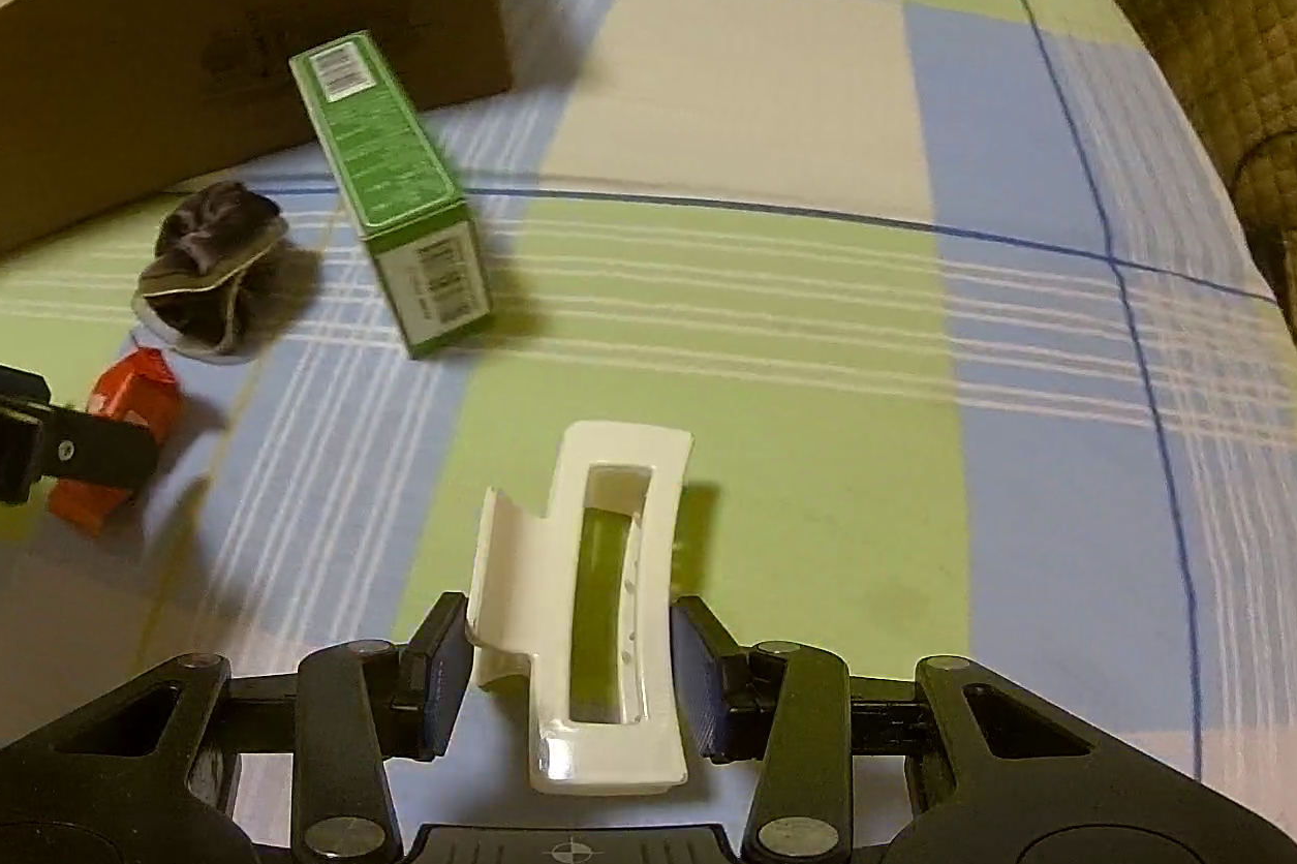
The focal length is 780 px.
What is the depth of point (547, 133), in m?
0.293
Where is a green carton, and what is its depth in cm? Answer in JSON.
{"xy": [408, 210], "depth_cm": 19.8}
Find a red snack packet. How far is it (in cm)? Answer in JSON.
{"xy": [139, 388], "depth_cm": 21.1}
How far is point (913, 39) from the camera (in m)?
0.311
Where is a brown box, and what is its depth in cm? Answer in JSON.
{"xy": [98, 56], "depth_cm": 23.9}
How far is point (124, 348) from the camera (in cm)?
26.2
